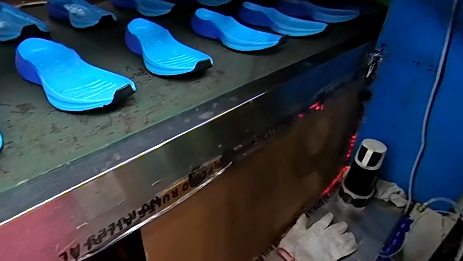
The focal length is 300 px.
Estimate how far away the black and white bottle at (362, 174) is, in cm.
78.8
